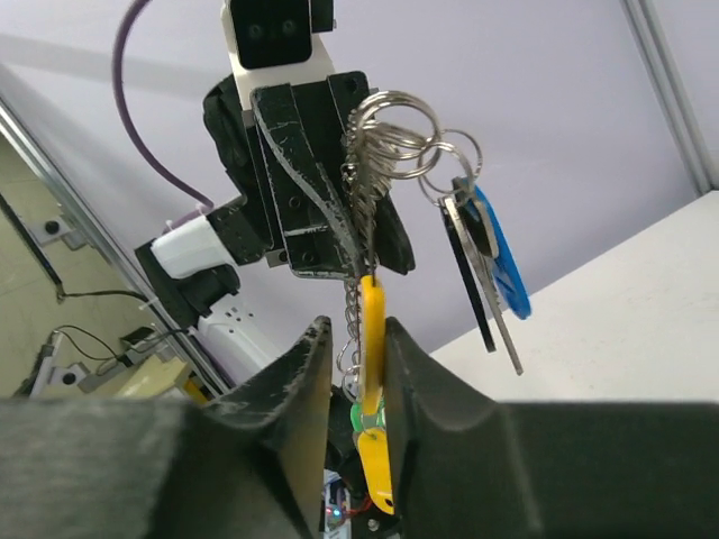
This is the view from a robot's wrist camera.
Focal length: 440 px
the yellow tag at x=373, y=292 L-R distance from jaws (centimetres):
0.5 right
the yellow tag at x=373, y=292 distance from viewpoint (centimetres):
12.0
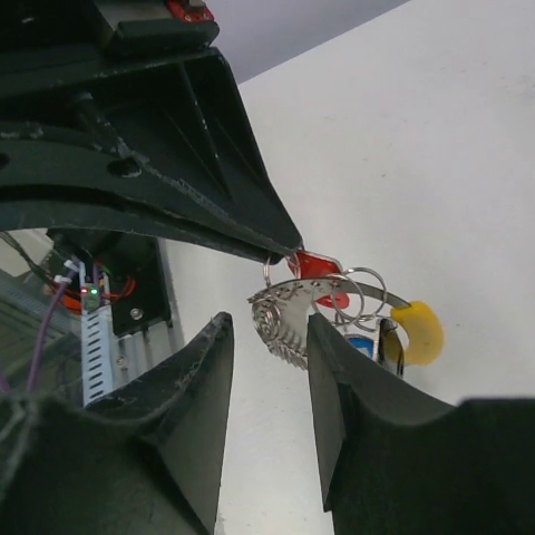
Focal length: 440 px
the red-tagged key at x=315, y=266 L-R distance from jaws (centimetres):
1.9 right
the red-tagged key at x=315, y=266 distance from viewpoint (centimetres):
18.4
